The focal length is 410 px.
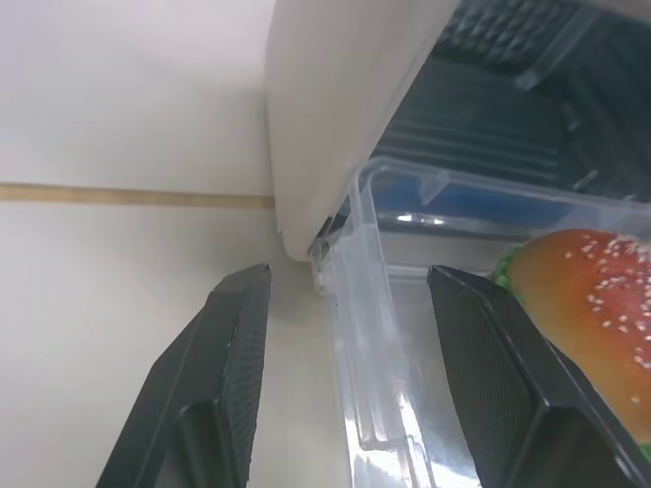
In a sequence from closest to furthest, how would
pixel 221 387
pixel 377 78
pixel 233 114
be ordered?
pixel 221 387
pixel 377 78
pixel 233 114

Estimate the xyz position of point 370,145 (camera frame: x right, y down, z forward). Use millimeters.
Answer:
(12, -27, 110)

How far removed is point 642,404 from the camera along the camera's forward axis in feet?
0.45

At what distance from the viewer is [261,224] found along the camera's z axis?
0.22m

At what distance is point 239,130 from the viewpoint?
0.24 metres

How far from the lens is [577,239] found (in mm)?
175

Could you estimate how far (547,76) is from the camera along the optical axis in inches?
12.62

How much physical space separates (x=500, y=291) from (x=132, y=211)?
0.591 ft

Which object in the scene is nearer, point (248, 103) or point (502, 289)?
point (502, 289)

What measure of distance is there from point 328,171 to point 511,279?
0.11 m

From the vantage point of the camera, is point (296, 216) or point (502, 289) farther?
point (296, 216)

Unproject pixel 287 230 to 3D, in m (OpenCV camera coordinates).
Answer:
(-0.016, -0.006, 0.171)

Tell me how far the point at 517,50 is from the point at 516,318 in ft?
1.00

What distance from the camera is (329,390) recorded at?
0.18 metres

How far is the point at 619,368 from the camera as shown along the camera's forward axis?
0.473 ft

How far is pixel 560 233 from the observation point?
183 millimetres

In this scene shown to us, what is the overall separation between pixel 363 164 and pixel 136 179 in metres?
0.14

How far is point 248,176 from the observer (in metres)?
0.23

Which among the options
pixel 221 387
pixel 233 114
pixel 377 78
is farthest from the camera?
pixel 233 114

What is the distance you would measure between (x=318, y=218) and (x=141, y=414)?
98 millimetres

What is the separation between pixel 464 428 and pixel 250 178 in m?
0.18

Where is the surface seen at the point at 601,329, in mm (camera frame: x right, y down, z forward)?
(104, 32, 151)

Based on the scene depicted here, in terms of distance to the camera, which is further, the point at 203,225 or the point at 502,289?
the point at 203,225
